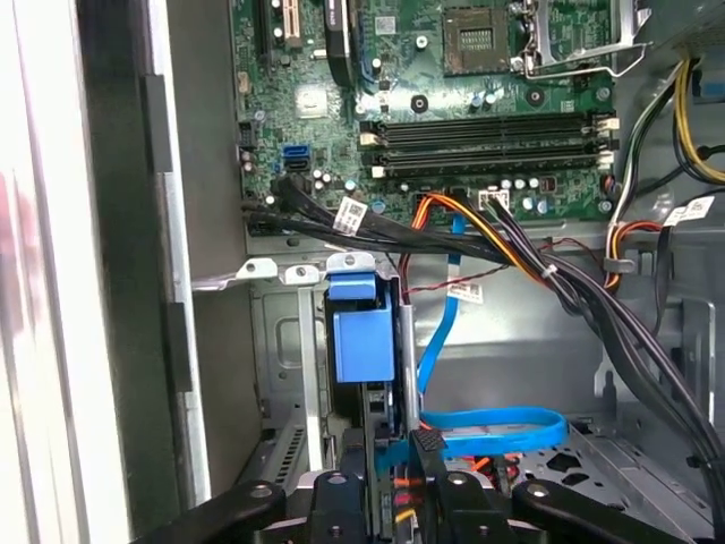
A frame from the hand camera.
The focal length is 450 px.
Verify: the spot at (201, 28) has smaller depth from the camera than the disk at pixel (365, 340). no
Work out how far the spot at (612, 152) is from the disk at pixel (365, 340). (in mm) 210 mm
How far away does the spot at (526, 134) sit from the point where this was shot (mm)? 287 mm
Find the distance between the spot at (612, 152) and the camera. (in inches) 10.7 in
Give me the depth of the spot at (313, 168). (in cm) 29.9 cm
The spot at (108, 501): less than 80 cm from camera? yes
